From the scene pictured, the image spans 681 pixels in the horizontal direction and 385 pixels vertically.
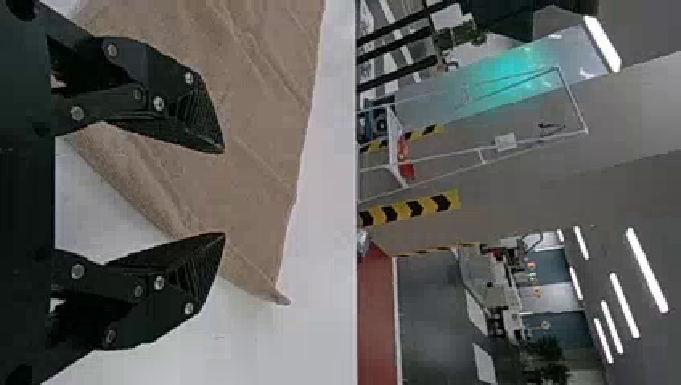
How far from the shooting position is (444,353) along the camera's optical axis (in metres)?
4.126

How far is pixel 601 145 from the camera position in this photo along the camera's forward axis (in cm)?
202.1

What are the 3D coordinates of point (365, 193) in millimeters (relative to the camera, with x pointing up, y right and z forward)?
(-17, 152, 2700)

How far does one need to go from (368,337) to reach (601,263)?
7851 millimetres

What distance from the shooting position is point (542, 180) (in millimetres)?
2100

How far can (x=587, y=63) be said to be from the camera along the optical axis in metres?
2.390

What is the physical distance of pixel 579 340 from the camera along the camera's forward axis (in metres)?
11.261

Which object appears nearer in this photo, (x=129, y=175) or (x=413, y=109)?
(x=129, y=175)

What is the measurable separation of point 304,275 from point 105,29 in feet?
1.253

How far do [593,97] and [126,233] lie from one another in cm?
265.3

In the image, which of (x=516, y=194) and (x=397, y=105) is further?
(x=397, y=105)

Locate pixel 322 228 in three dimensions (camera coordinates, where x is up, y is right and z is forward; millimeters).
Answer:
(-65, -41, 605)

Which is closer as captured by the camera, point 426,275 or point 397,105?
point 397,105

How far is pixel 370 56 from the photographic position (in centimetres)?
266.6

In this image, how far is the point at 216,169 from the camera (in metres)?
0.412

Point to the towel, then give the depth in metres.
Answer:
(249,121), 0.489 metres

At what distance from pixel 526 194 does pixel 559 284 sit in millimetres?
11510

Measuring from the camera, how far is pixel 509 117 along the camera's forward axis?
2.413 m
